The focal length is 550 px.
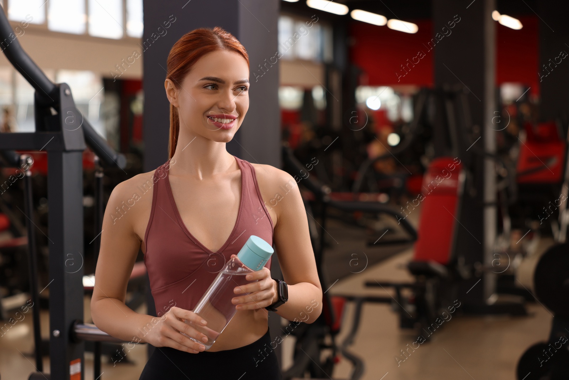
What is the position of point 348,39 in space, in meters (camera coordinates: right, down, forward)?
(1.71, -4.03, 14.64)

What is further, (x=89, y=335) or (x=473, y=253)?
(x=473, y=253)

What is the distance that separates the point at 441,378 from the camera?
3.23 m

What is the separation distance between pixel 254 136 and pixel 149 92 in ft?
1.11

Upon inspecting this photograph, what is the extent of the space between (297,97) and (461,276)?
12.0 meters

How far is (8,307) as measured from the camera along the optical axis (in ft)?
14.8

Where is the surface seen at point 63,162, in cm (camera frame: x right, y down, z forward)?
(-57, -7, 140)

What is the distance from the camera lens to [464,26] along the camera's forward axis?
4801 millimetres

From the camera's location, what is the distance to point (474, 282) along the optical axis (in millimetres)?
4473

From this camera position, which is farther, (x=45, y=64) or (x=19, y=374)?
(x=45, y=64)

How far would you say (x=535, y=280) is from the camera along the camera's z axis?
272 cm

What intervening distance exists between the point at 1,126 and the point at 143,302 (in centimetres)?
330

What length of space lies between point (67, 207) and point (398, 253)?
605 centimetres

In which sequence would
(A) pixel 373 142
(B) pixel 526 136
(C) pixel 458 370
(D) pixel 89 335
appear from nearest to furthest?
(D) pixel 89 335
(C) pixel 458 370
(B) pixel 526 136
(A) pixel 373 142

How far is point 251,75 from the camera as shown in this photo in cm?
160

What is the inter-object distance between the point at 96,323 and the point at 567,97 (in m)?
8.56

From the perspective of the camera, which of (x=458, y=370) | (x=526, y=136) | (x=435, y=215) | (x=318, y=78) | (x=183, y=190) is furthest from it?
(x=318, y=78)

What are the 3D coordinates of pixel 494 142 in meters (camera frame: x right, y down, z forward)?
(1.93, -0.44, 5.02)

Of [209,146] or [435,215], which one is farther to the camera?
[435,215]

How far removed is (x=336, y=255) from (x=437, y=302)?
265cm

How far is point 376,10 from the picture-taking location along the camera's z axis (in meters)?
12.6

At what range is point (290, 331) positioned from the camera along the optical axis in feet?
7.79

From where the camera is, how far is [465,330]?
4.13 metres
